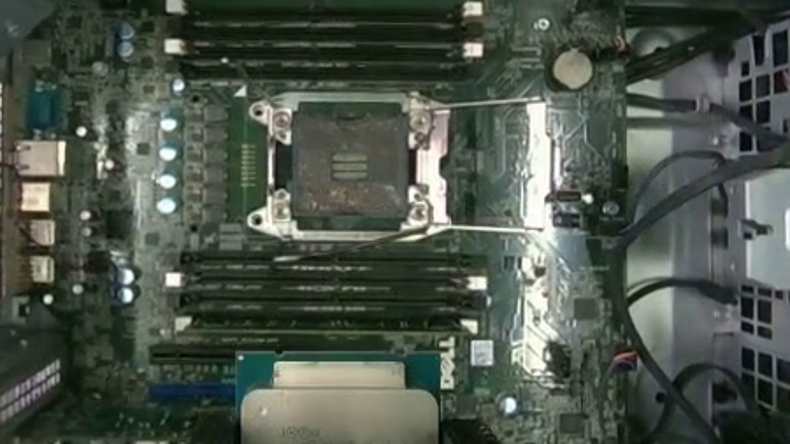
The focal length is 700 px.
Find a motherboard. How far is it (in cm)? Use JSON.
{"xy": [287, 172], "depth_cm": 35.6}
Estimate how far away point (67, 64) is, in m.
0.36
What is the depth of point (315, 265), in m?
0.35
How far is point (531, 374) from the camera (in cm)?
35.4
